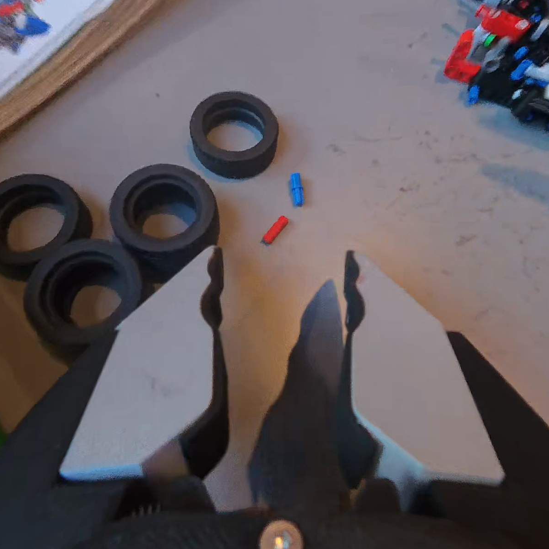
1. Quick one: depth of the small red pin at (274, 229) (cm)?
~17.3 cm.
2. What depth does the camera see point (436, 487) at (cm)?
~5.9 cm.
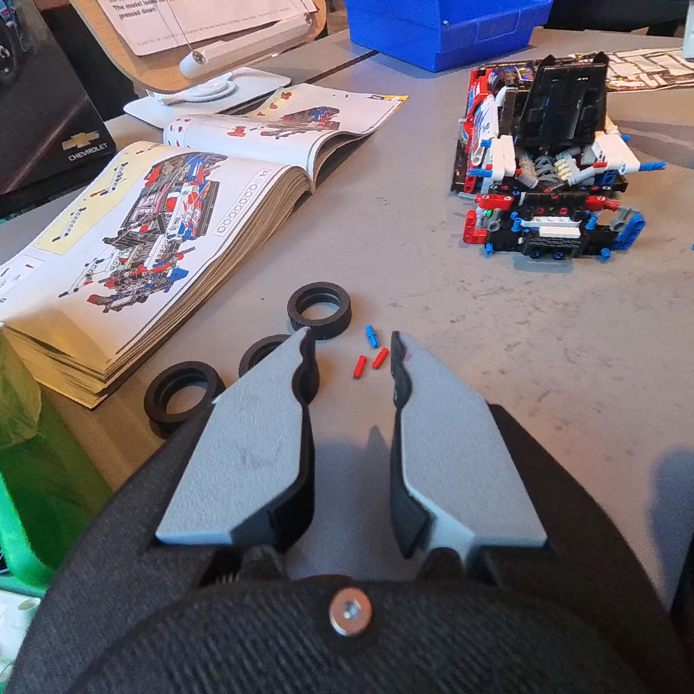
3. Quick one: depth of the grey table at (502, 355) (cm)?
~21.1 cm.
4. What depth does the camera see point (17, 12) at (cm)?
~36.4 cm.
